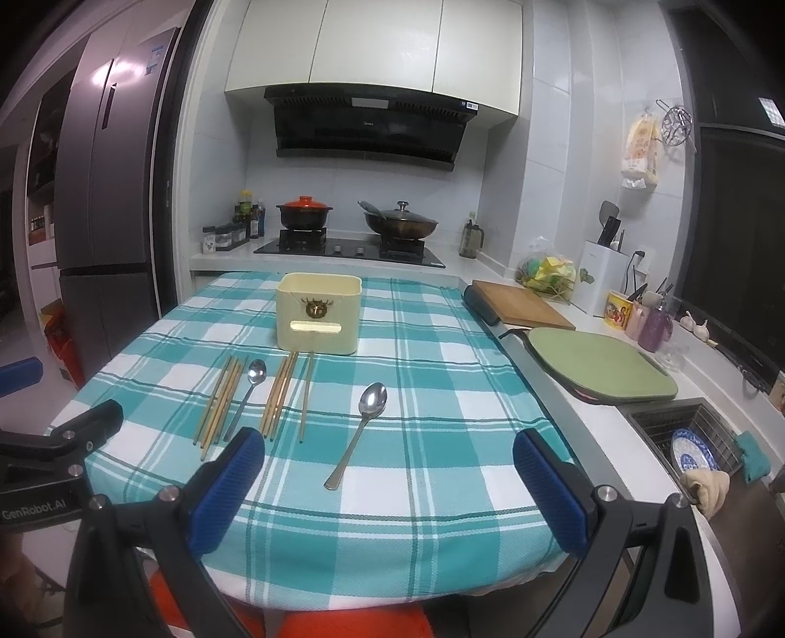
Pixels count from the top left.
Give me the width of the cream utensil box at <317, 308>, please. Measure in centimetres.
15.5 cm

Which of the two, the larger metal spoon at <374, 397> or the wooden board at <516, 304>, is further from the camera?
The wooden board

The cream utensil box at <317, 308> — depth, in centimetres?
52.7 cm

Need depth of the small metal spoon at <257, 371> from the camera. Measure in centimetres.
46.5 cm

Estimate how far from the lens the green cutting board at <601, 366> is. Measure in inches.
19.5 in

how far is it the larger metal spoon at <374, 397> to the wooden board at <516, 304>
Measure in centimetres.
51.1 cm

